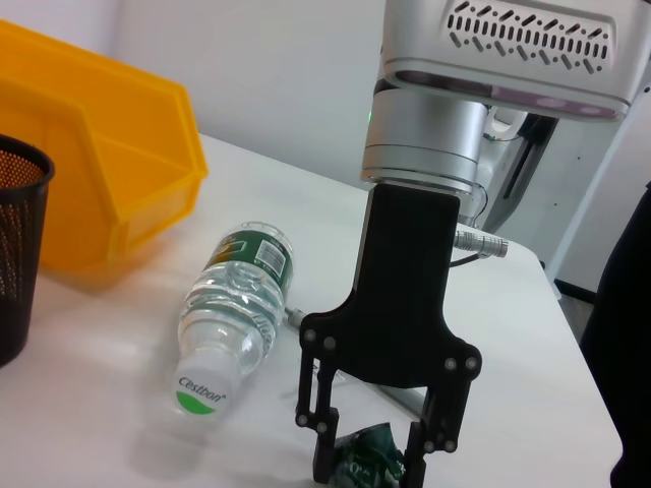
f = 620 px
How wide do my fingers need to spread to hold the bottle at (232, 310)? Round it.
=> Approx. 6cm
What's the depth to the bottle at (232, 310)? Round it.
=> Approx. 35cm
How far away from the viewer does the plastic scrap at (371, 461) sit? Round it.
=> Approx. 31cm
